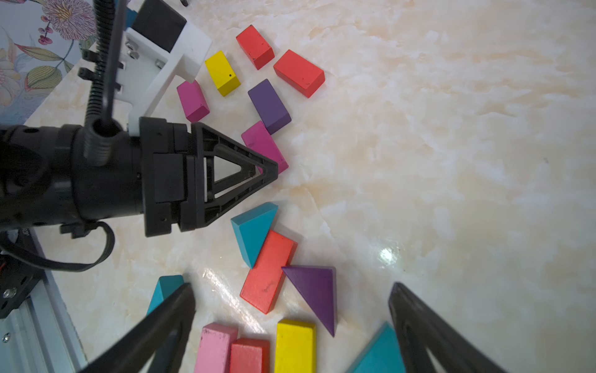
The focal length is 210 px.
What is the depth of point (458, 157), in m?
0.183
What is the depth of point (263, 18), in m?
0.317
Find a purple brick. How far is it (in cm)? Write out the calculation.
Location: (274, 114)
Edge pixels: (258, 113), (280, 99)
Span in pixels = sqrt((280 - 258)^2 + (113 - 99)^2) = 26 px
Real span ≈ 2.9 cm
Depth = focal length * real span / span in pixels = 210 * 2.9 / 26 = 23.4 cm
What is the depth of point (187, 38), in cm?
14.2
